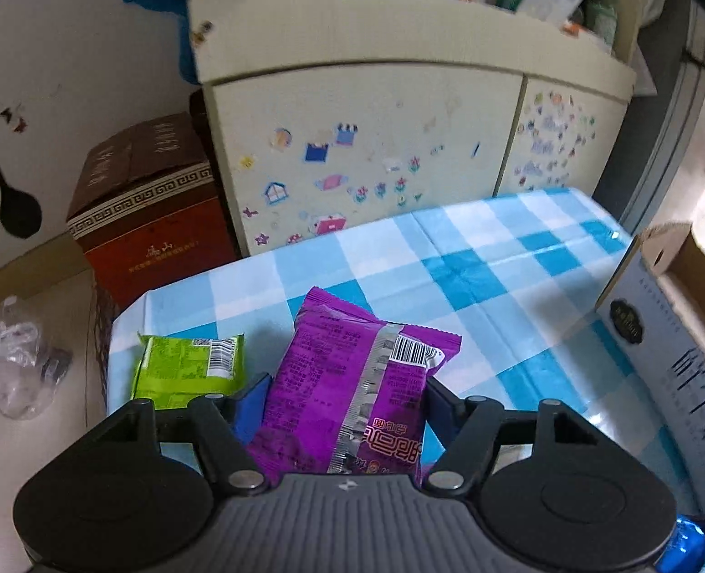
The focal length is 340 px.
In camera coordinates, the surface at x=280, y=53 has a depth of 7 inches.
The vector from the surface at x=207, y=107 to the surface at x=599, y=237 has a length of 16 inches.
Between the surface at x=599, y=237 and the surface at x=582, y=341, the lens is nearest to the surface at x=582, y=341.
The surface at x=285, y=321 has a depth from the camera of 9 inches.
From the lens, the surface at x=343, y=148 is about 9 inches away.
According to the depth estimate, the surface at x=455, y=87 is 9 inches from the camera.
